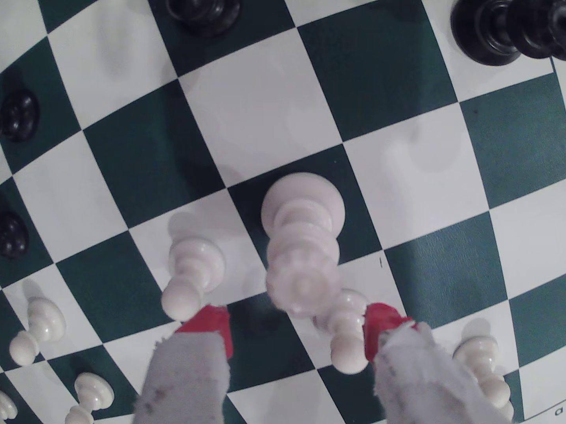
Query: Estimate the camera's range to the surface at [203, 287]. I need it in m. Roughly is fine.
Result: 0.14m or so.
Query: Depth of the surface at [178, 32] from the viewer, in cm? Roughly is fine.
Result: 13cm, roughly.
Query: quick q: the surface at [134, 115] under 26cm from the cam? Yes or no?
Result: Yes.
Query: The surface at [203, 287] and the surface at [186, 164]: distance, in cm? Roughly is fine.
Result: Approximately 4cm.
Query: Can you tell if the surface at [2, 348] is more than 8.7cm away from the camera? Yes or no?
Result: Yes.
